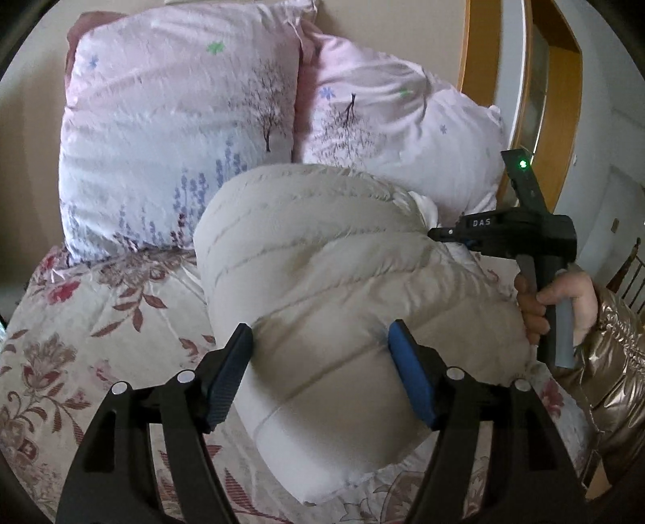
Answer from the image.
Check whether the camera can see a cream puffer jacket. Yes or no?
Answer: Yes.
